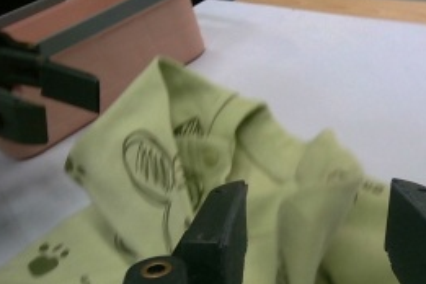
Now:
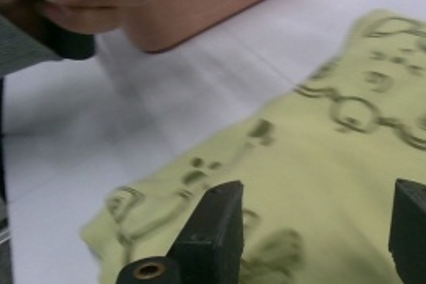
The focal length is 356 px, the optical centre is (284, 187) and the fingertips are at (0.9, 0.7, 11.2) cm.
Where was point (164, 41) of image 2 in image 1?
[30, 149]
